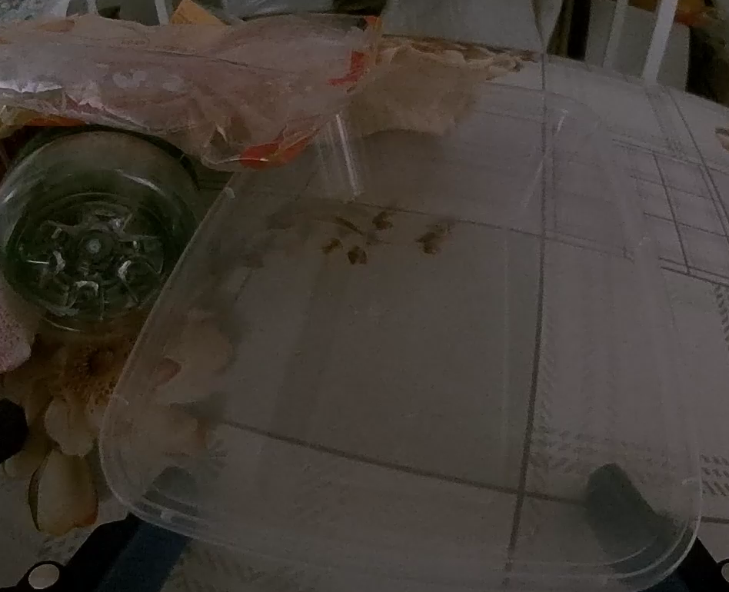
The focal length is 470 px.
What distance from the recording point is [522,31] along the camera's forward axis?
103.1cm

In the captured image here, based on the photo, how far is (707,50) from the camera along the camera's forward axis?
3.426 feet

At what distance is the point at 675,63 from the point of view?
43.65 inches

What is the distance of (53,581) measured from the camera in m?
0.052

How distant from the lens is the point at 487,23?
1023mm

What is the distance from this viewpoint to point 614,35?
98.2 centimetres

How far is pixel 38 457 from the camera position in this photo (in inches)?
3.75

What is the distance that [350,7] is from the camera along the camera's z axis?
2.967 ft
